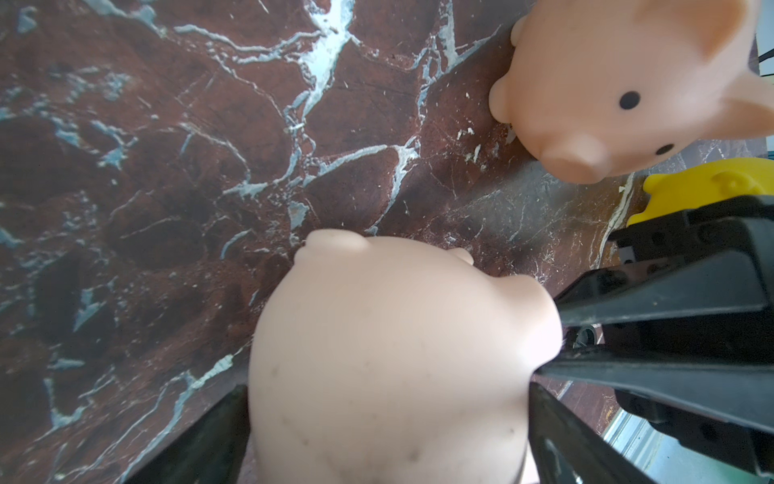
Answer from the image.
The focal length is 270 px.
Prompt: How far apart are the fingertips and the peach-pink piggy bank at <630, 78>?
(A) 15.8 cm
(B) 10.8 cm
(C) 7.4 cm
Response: A

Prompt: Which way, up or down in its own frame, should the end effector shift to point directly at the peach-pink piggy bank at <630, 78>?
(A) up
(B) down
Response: A

